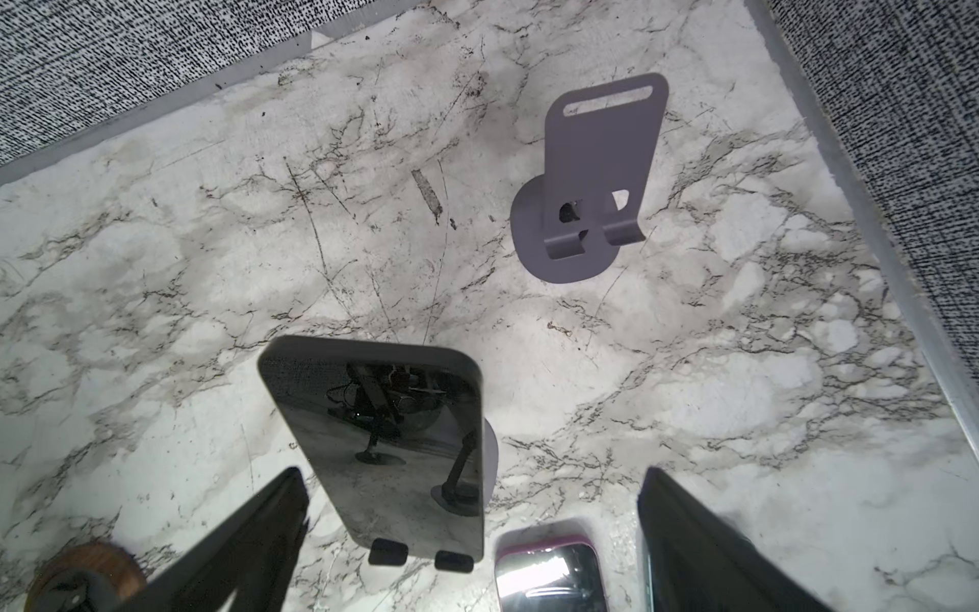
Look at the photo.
Q1. Tool frame: the grey phone stand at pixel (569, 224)'s up/down offset from the tool axis? Measure in cm. Answer in JSON. Count up as positive.
A1. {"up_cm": 3.3}

Q2. what is distance of the grey phone stand to the camera
Measure in cm. Answer in JSON.
A2. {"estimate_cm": 20.6}

Q3. The grey phone stand sideways from the fingers: how far? Measure in cm. Answer in JSON. Positive means left.
A3. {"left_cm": -5.3}

